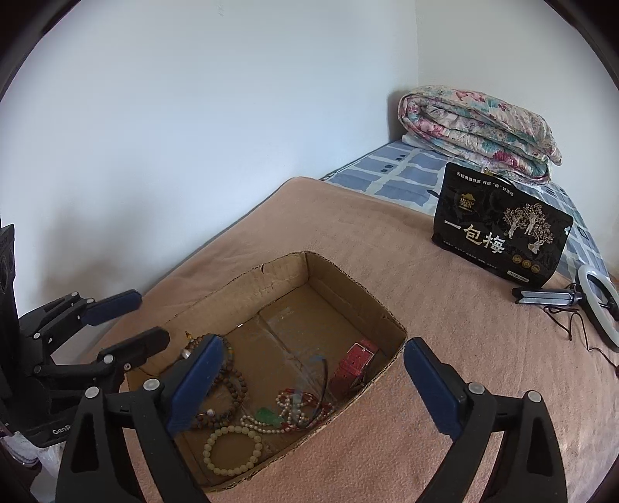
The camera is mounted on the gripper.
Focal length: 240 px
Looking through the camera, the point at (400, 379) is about 22.7cm away.
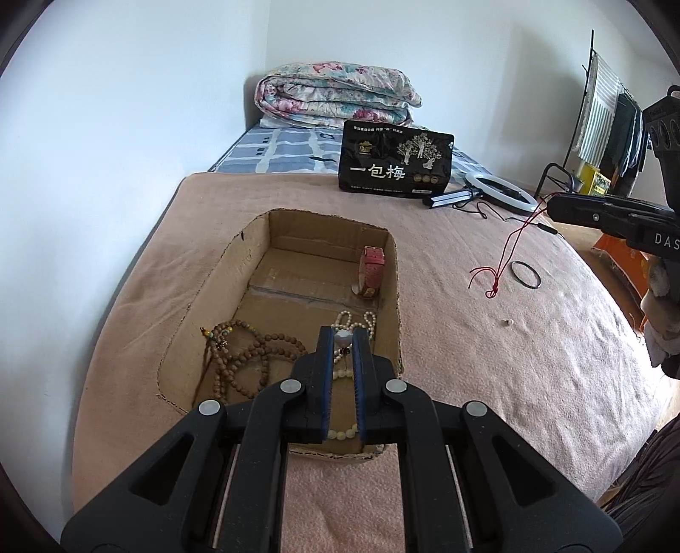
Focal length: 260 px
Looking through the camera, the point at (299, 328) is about 26.5cm away.
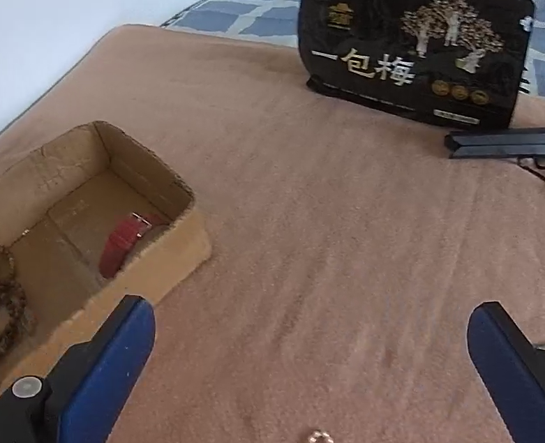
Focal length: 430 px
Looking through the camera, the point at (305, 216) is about 35.6cm away.
